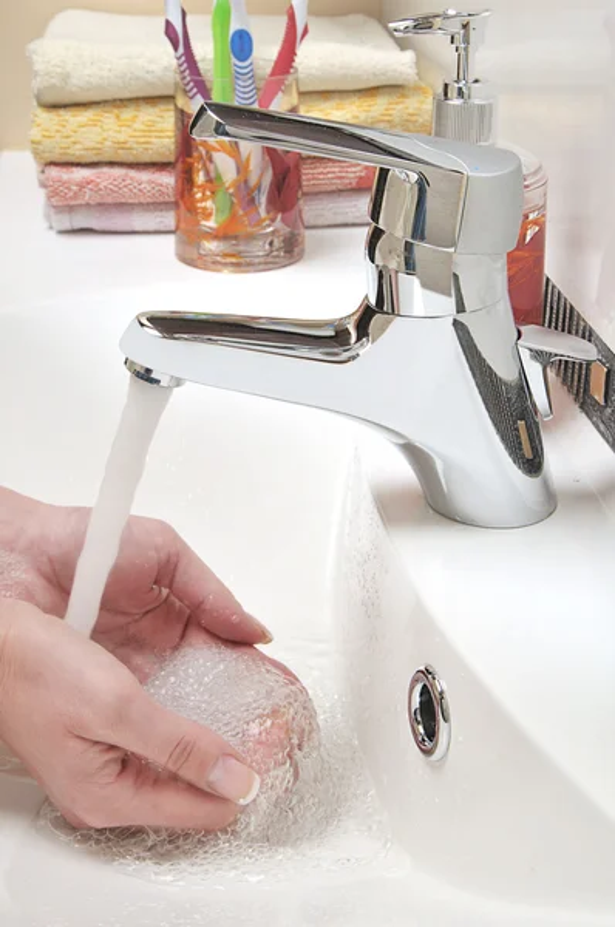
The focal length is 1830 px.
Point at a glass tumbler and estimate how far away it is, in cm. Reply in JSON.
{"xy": [237, 195], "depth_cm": 112.7}
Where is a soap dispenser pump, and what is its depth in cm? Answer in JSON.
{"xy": [479, 127], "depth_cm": 88.3}
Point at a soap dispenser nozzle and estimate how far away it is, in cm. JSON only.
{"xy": [464, 88], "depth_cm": 88.1}
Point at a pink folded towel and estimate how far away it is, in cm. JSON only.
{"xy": [163, 179], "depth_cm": 118.5}
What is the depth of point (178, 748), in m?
0.796
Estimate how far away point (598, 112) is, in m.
0.885
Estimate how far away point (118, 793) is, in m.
0.806
